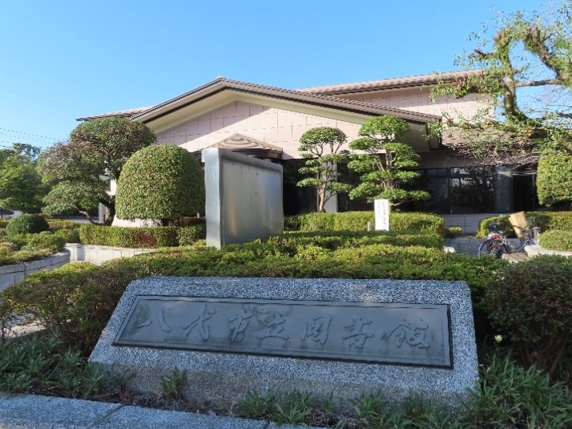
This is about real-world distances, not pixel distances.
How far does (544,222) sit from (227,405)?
51.6 feet

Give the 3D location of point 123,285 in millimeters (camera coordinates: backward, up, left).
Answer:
(-4428, -677, 1559)

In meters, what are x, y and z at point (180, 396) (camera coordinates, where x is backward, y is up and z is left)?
(-3.31, -1.31, 0.76)

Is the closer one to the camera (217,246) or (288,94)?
(217,246)

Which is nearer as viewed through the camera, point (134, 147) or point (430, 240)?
point (430, 240)

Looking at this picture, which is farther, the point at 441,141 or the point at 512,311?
the point at 441,141

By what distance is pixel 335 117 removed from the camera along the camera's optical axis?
17.6 m

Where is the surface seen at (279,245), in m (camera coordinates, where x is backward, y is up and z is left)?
(-6.65, -0.45, 0.09)

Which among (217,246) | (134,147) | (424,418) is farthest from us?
(134,147)

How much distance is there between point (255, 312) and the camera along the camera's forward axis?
3717 millimetres

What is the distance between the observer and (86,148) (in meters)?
15.8

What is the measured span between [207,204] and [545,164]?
12550 millimetres

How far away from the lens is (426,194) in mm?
15575

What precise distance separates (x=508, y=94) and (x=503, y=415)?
9.09 metres

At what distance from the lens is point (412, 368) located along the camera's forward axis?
9.98ft

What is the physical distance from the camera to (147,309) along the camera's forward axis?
157 inches

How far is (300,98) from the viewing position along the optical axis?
667 inches

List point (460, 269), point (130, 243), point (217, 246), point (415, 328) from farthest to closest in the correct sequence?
1. point (130, 243)
2. point (217, 246)
3. point (460, 269)
4. point (415, 328)

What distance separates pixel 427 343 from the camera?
3.19m

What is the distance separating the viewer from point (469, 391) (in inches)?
111

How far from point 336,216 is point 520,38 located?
7647 mm

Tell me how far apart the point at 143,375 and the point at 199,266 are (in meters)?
1.60

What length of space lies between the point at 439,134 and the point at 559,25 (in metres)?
3.66
